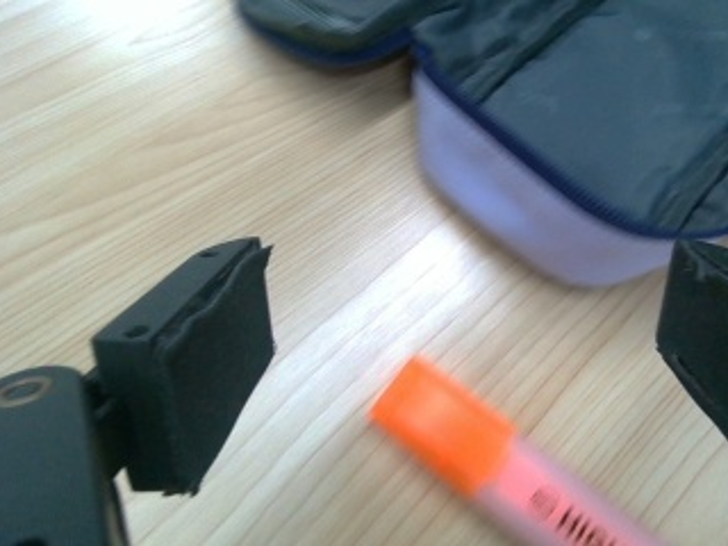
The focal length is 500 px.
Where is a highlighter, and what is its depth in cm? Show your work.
Position in the image: (465, 442)
Edges: (485, 511), (535, 449)
Span in the image = sqrt((535 - 485)**2 + (511 - 449)**2) = 80 px
Physical span ~ 2.3 cm
Distance from the camera = focal length * physical span / span in the image = 500 * 2.3 / 80 = 14.4 cm
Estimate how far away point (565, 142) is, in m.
0.198
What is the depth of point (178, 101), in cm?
20.7
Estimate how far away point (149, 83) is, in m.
0.210
